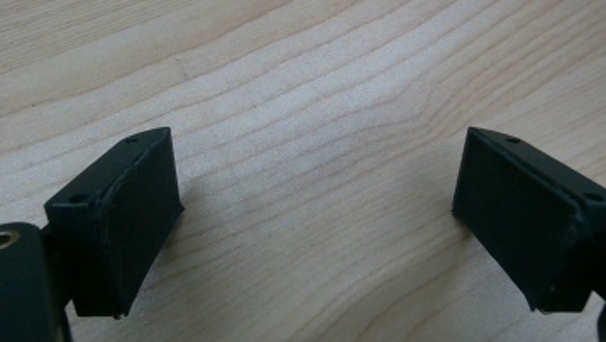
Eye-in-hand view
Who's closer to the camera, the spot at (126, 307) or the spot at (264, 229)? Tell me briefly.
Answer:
Pretty sure it's the spot at (126, 307).
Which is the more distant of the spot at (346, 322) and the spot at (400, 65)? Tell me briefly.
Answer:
That would be the spot at (400, 65).
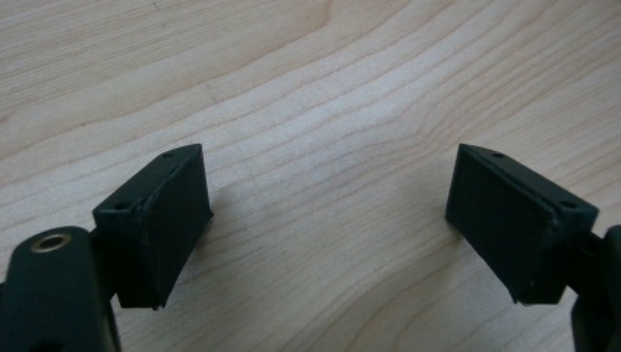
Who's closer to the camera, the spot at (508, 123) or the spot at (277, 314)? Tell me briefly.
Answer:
Pretty sure it's the spot at (277, 314).
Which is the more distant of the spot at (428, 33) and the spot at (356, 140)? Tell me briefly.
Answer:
That would be the spot at (428, 33).
